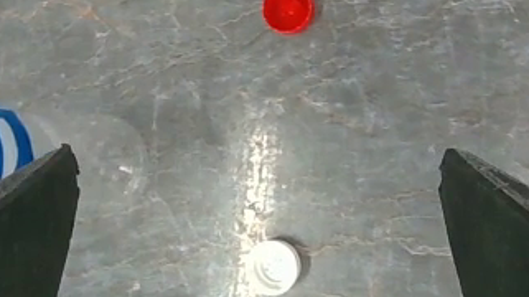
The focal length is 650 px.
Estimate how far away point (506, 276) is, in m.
0.109
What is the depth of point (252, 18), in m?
0.401
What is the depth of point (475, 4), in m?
0.361
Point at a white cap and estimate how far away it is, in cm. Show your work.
Pixel: (274, 261)
Opposite edges: (274, 240), (274, 294)
Span in pixels = 294 − 240 = 54 px
Real span ≈ 3.1 cm
Distance from the camera = focal length × real span ÷ span in pixels = 650 × 3.1 ÷ 54 = 37.3 cm
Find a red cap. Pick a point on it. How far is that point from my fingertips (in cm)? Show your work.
Where the fingertips would meet: pixel (257, 164), depth ≈ 14.9 cm
Red cap: pixel (289, 7), depth ≈ 38.9 cm
Ahead = object depth − fingertip depth = 38.9 − 14.9 = 24.0 cm
Right of the fingertips ≈ 1.6 cm
Down from the fingertips ≈ -6.1 cm
Straight-line distance = √(ahead² + right² + down²) = √(24.0² + 1.6² + (-6.1)²) = 24.8 cm
